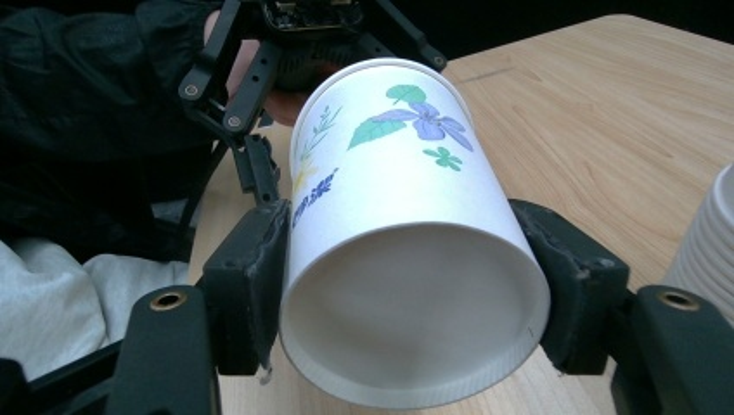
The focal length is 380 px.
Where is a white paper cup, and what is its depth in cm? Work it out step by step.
Position in the image: (416, 298)
Edge pixels: (285, 288), (500, 189)
Size in the image = √((500 − 285)² + (288 − 189)²) = 237 px
Actual size ≈ 4.8 cm
Depth = focal length × actual size / size in the image = 380 × 4.8 / 237 = 7.7 cm
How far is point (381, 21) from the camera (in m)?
0.190
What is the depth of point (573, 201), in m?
0.287
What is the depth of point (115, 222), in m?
0.389
